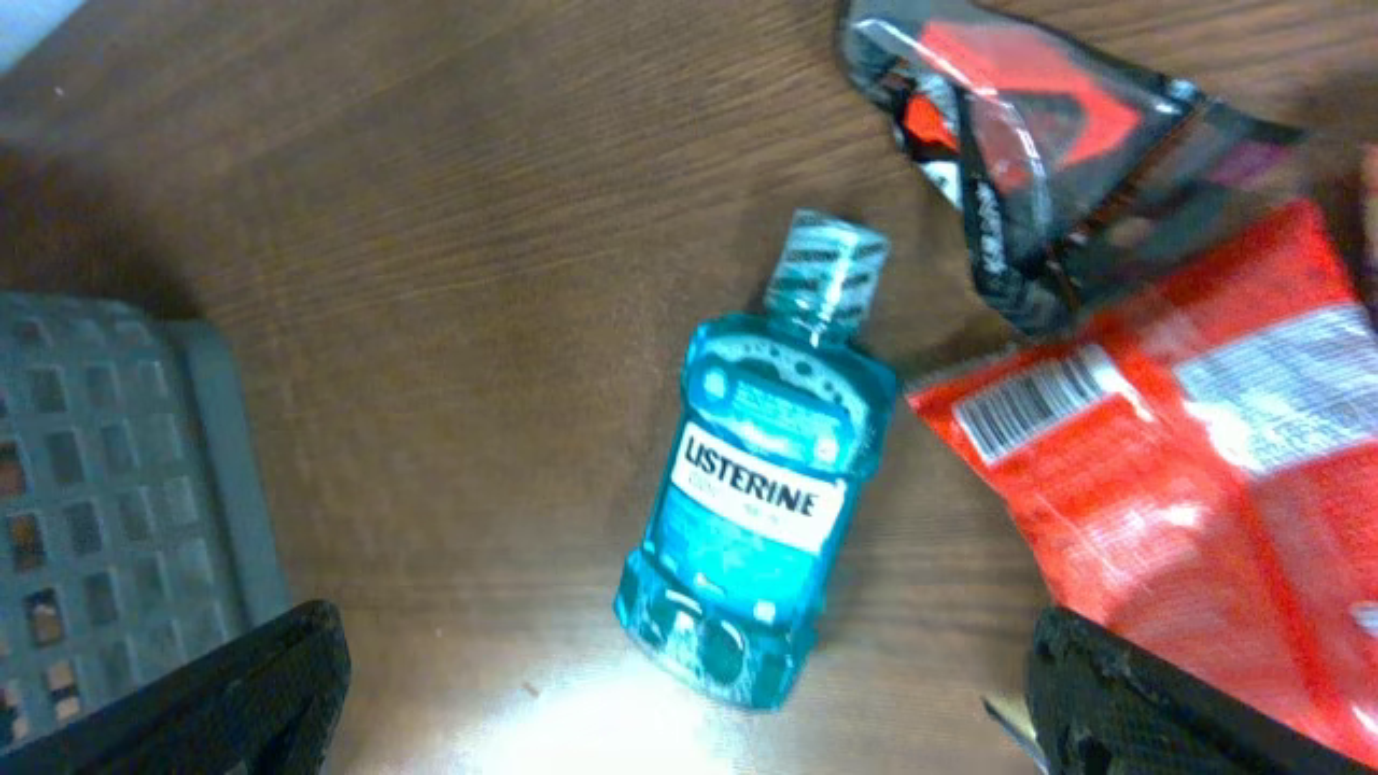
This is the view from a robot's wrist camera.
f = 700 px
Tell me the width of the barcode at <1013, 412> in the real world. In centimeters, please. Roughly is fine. ~2 centimeters.
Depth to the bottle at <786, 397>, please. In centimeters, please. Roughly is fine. ~22 centimeters.
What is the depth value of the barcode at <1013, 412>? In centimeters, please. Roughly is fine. ~20 centimeters.
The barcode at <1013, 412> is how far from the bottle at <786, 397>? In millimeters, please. ~65 millimeters.
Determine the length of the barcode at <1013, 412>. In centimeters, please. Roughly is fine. ~4 centimeters.
